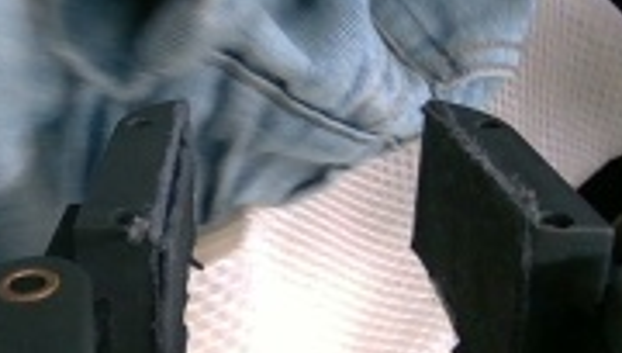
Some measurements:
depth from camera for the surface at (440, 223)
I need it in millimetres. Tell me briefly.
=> The camera sees the surface at (440, 223) at a depth of 99 mm.
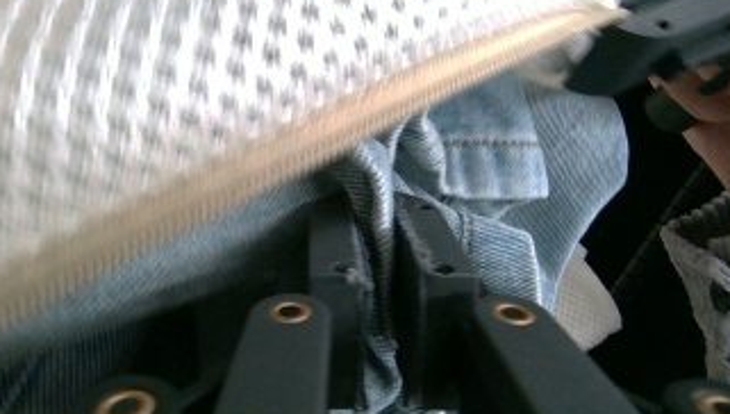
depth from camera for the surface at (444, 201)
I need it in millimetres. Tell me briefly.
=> The camera sees the surface at (444, 201) at a depth of 141 mm.
